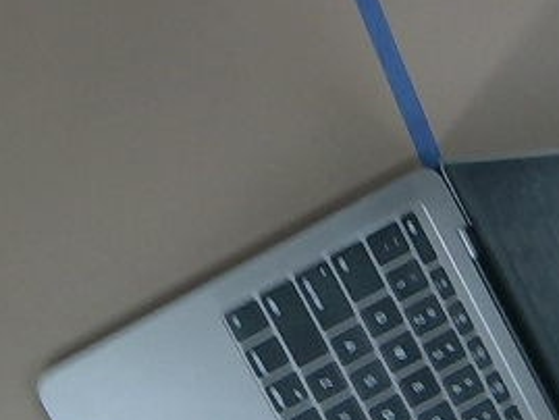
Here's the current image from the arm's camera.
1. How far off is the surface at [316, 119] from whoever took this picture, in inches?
Roughly 17.8 in from the viewpoint.
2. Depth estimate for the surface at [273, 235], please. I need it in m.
0.460 m, roughly.
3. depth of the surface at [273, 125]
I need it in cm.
44.9 cm or so.
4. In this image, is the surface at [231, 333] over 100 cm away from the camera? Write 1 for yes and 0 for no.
0
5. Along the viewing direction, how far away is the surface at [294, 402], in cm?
46.9 cm or so.
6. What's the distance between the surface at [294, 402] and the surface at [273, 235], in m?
Close to 0.079 m.
